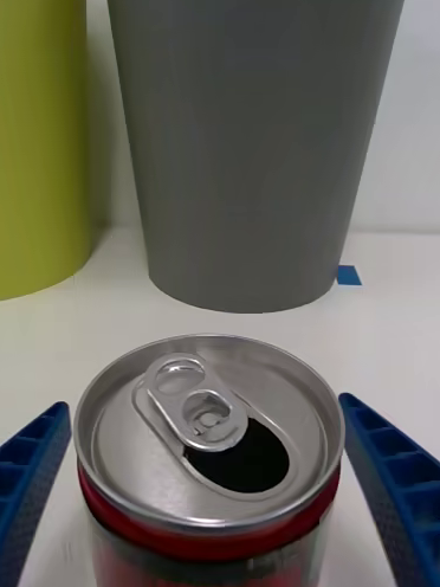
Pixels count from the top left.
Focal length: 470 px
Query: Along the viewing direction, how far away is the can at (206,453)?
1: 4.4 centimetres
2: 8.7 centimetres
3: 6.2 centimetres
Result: 2
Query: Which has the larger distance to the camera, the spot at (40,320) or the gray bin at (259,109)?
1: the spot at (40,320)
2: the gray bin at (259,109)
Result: 1
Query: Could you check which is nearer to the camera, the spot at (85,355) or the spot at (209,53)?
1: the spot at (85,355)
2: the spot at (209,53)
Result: 2
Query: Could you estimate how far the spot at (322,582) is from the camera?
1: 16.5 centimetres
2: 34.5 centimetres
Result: 1
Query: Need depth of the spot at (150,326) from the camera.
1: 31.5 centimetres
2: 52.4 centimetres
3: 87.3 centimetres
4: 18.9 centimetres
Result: 1
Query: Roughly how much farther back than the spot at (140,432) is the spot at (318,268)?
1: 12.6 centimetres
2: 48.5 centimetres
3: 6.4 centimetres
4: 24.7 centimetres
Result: 4
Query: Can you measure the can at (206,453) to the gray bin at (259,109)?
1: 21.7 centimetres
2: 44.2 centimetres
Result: 1
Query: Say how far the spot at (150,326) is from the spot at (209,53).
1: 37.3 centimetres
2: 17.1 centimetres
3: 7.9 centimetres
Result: 2
